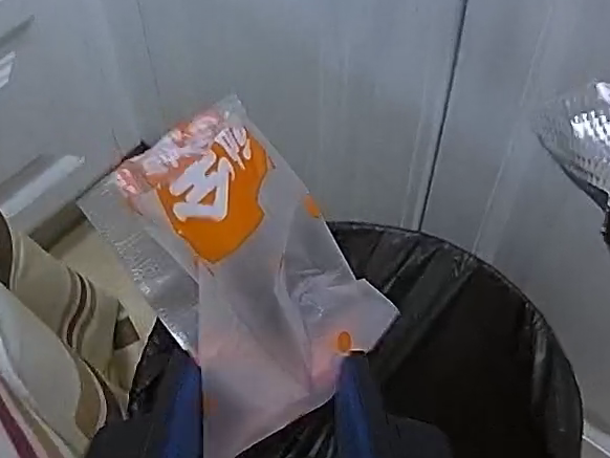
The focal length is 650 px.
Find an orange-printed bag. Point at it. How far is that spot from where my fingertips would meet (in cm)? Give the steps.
Where the fingertips would meet: pixel (270, 382), depth ≈ 13.1 cm
Orange-printed bag: pixel (213, 223), depth ≈ 11.7 cm
Ahead = object depth - fingertip depth = 11.7 - 13.1 = -1.4 cm
Right of the fingertips ≈ -1.0 cm
Down from the fingertips ≈ -3.3 cm
Straight-line distance = sqrt(ahead^2 + right^2 + down^2) = sqrt((-1.4)^2 + (-1.0)^2 + (-3.3)^2) = 3.7 cm
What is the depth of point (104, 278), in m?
0.825
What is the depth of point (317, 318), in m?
0.126
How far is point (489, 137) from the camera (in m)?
0.406
